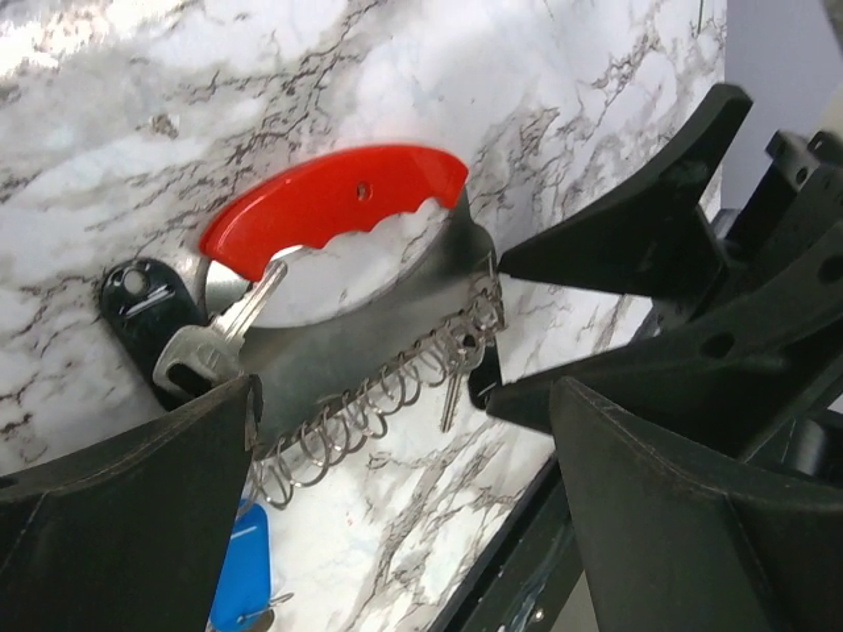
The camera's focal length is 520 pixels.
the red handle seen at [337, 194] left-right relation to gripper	left
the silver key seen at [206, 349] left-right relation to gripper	left
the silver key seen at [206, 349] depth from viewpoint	0.151 metres
